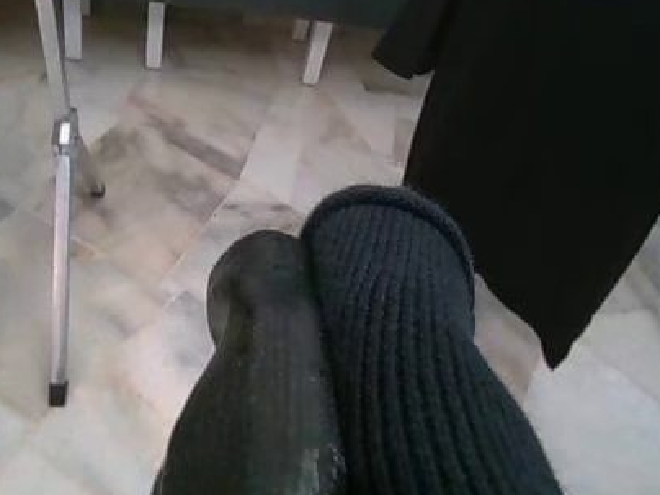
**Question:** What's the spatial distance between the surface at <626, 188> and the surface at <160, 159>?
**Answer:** Approx. 33.4 in.

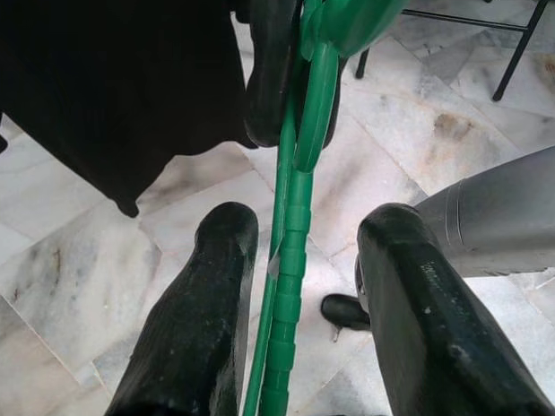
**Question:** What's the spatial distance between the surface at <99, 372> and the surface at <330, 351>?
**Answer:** Approx. 18.5 in.

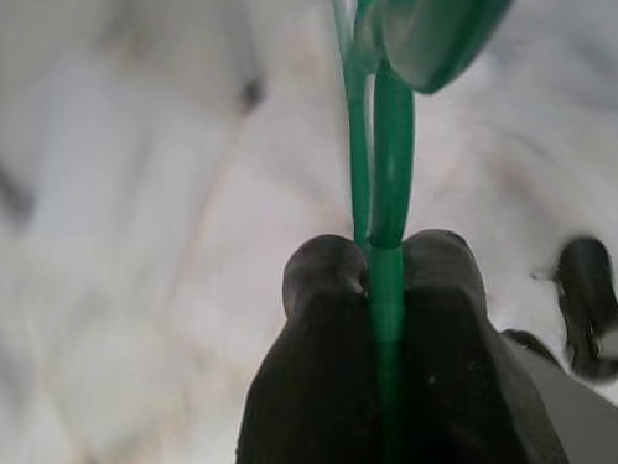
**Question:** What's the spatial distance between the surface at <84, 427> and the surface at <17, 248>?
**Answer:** Approx. 9.8 in.

